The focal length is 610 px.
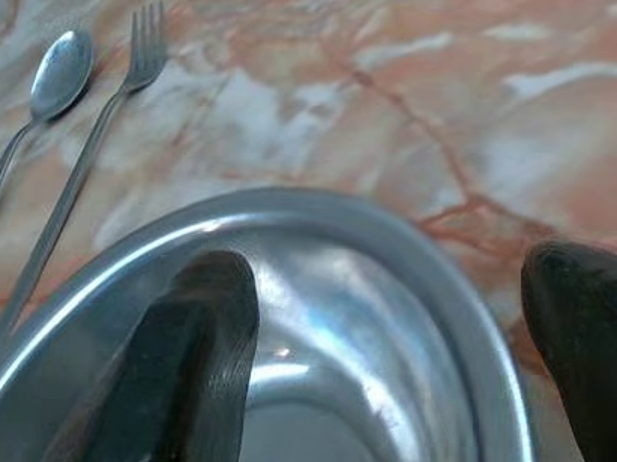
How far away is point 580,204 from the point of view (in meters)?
0.150

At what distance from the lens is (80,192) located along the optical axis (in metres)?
0.259

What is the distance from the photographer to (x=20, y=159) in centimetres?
30.4

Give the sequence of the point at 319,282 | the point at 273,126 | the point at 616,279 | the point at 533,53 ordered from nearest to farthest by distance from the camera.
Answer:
1. the point at 616,279
2. the point at 319,282
3. the point at 533,53
4. the point at 273,126

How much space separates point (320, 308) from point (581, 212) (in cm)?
6.9

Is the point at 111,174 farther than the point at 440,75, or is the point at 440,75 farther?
the point at 111,174

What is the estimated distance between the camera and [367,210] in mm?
128

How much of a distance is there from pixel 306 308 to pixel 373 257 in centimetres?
2.9

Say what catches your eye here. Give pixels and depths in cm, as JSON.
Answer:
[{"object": "bowl", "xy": [299, 456], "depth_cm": 13.9}]

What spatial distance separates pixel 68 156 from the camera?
11.17 inches

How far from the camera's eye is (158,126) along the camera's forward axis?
0.264 meters

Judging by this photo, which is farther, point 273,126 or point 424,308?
point 273,126

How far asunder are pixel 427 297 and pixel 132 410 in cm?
6.6

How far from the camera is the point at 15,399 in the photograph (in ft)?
0.475

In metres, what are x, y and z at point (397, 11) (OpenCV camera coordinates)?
(0.036, -0.089, 0.241)

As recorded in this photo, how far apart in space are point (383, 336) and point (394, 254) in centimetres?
2.4

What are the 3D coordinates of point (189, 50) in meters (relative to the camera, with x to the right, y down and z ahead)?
(-0.059, -0.089, 0.298)

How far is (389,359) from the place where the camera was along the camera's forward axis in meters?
0.139
